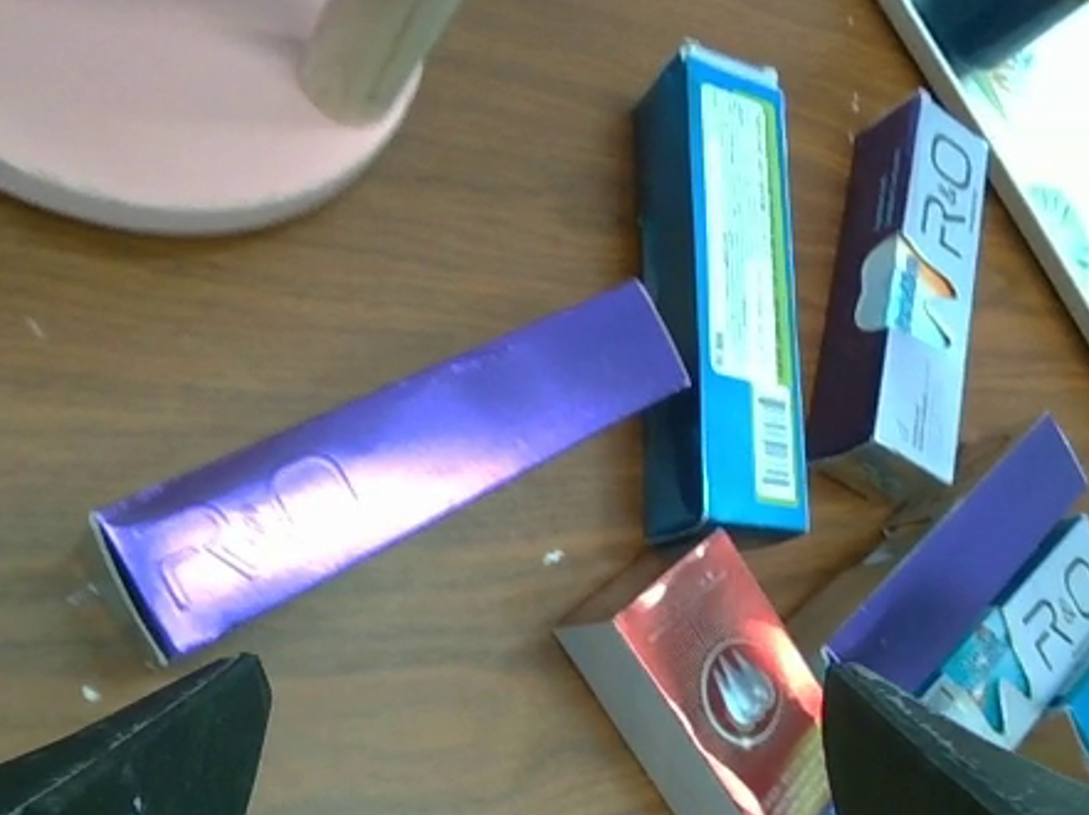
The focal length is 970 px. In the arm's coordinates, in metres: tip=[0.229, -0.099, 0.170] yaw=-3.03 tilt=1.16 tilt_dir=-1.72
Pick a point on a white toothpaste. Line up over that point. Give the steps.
White toothpaste: at (919, 267)
Where the gripper would land: (280, 718)
Gap right in the picture ≈ 0.250 m
Gap up in the picture ≈ 0.197 m
Picture right, in the arm's axes = (cos(yaw), sin(yaw)) = (cos(-3.03), sin(-3.03)) = (-0.994, -0.111)
Picture up, in the arm's axes = (-sin(yaw), cos(yaw)) = (0.111, -0.994)
Move = gap right * picture right + gap up * picture up = 0.250 * (-0.994, -0.111) + 0.197 * (0.111, -0.994) = (-0.227, -0.224) m
Goal = tip + move = (0.229, -0.099) + (-0.227, -0.224) = (0.002, -0.323) m
Length of the move = sqrt((-0.227)^2 + (-0.224)^2) = 0.319 m
Lined up before moving (within 0.02 m)? 0.319 >= 0.02, so no
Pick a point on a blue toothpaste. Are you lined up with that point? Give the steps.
Blue toothpaste: at (722, 295)
Where the gripper would land: (280, 718)
Gap right in the picture ≈ 0.137 m
Gap up in the picture ≈ 0.154 m
Picture right, in the arm's axes = (cos(yaw), sin(yaw)) = (cos(-3.03), sin(-3.03)) = (-0.994, -0.111)
Picture up, in the arm's axes = (-sin(yaw), cos(yaw)) = (0.111, -0.994)
Move = gap right * picture right + gap up * picture up = 0.137 * (-0.994, -0.111) + 0.154 * (0.111, -0.994) = (-0.119, -0.168) m
Goal = tip + move = (0.229, -0.099) + (-0.119, -0.168) = (0.110, -0.267) m
Length of the move = sqrt((-0.119)^2 + (-0.168)^2) = 0.206 m
Lined up (within 0.02 m)? 0.206 >= 0.02, so no
